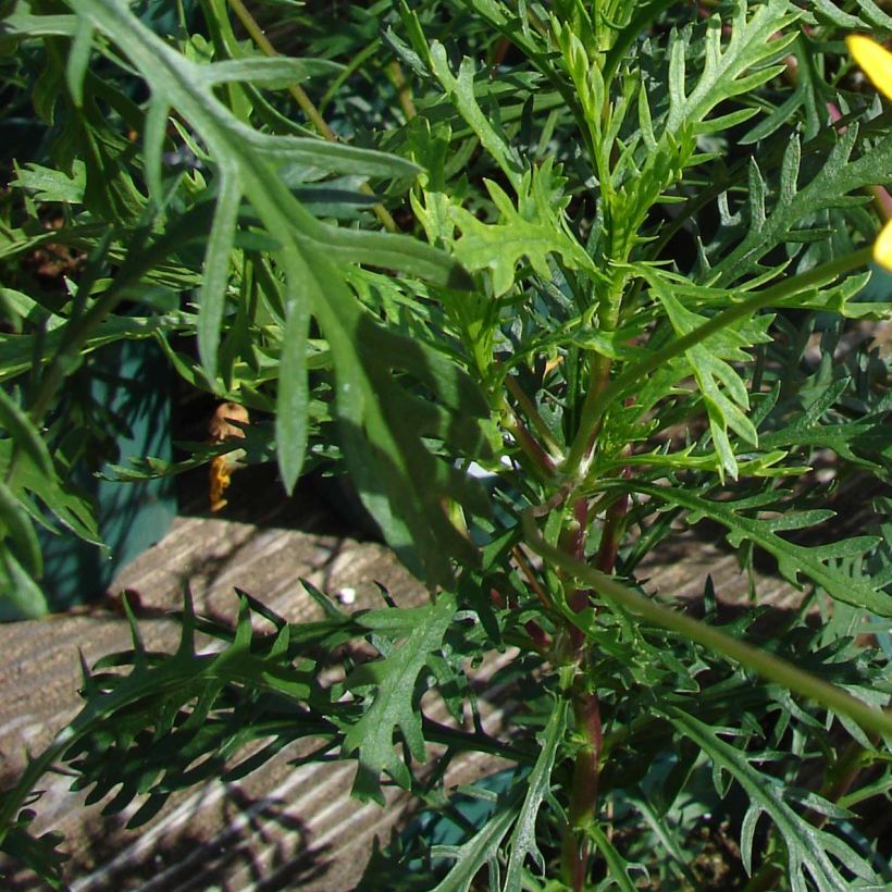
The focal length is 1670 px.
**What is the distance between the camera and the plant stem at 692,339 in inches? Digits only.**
15.4

